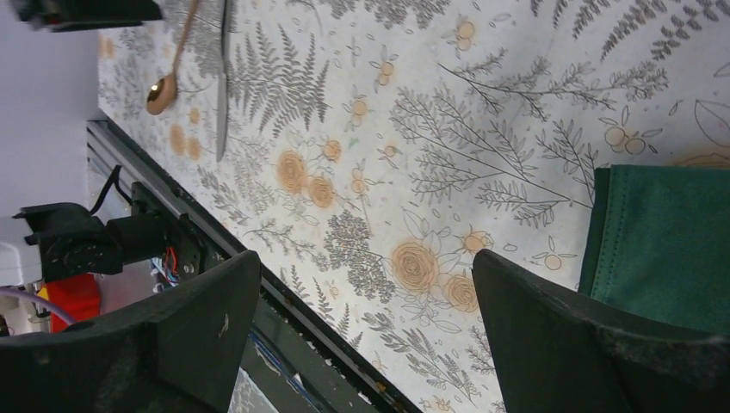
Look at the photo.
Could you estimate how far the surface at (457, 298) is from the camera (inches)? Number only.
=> 10.3
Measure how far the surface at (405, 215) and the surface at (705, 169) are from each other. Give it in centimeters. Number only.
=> 16.8
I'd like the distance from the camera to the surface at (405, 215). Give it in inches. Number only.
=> 10.9
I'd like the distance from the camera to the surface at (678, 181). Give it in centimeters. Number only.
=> 16.0
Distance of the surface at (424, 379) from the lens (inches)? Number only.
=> 11.5
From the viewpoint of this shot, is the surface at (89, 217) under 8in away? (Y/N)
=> N
